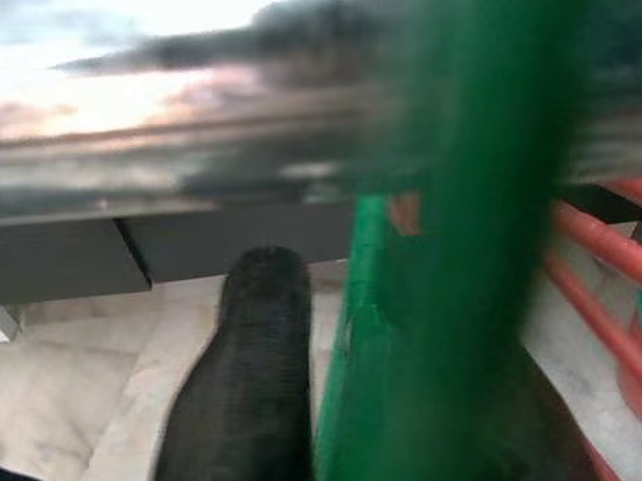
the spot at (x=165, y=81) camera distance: 65 mm
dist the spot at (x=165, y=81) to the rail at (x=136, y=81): 5 mm
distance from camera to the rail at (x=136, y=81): 67 mm
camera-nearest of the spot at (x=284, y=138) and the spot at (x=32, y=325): The spot at (x=284, y=138)
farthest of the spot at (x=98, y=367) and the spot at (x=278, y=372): The spot at (x=98, y=367)
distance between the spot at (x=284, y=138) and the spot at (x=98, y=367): 1001 mm
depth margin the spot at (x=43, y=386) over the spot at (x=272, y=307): 867 mm
